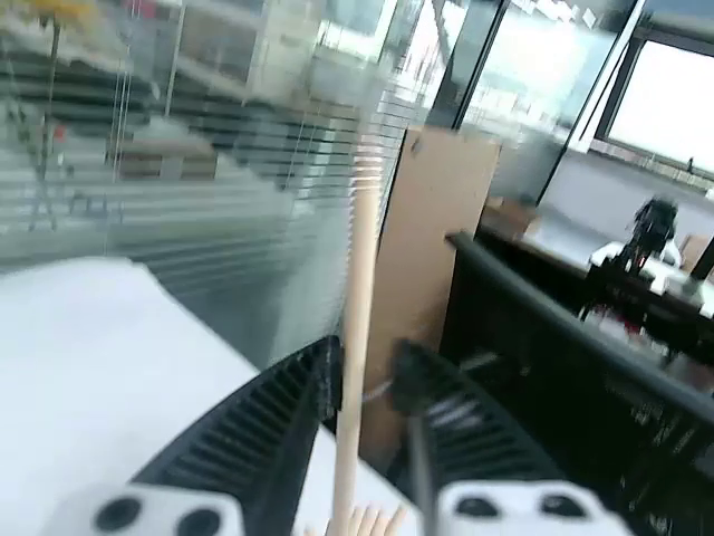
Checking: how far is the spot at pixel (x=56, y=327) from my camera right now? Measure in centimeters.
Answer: 51.0 cm
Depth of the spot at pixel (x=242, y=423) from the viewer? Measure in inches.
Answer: 3.8 in
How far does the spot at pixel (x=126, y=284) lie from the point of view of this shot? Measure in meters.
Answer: 0.610 m
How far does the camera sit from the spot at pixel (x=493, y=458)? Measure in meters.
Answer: 0.089 m
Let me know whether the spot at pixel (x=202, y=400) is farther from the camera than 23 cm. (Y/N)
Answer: Y
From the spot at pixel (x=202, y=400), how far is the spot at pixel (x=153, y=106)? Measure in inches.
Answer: 15.6 in
